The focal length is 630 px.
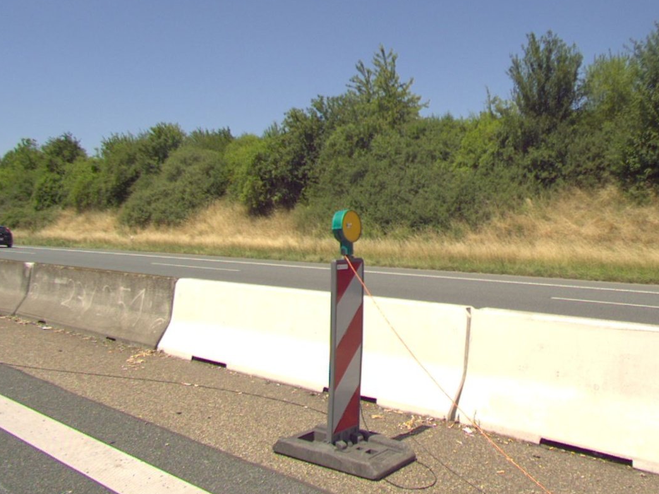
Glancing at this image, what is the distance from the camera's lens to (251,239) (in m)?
40.7

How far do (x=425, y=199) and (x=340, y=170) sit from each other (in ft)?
25.5

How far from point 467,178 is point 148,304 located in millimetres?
25142

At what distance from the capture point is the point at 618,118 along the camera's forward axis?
26484 mm

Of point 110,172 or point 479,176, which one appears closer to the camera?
point 479,176

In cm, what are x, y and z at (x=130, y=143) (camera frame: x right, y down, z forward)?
(-2000, -1033, 6667)

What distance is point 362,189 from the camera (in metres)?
35.7

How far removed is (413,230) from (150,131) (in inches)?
1363

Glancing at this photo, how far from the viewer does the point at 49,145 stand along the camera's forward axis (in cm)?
8143

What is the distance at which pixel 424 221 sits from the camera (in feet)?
101

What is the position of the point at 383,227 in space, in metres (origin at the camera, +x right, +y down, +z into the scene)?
(2.84, -0.99, 32.38)

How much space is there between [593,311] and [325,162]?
88.8ft

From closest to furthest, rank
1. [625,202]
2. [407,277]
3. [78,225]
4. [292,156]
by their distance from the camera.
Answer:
[407,277], [625,202], [292,156], [78,225]

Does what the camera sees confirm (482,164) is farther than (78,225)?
No

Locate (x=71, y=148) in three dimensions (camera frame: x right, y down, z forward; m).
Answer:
(-27.78, -10.49, 72.16)

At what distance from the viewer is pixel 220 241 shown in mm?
41973

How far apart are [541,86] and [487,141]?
393cm

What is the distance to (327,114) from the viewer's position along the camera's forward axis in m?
43.8

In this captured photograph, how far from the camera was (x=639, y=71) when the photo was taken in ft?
84.3

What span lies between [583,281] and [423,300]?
31.2 ft

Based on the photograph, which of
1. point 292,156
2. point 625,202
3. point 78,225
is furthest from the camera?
point 78,225

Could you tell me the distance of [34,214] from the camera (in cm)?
6676

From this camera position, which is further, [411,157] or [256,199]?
[256,199]
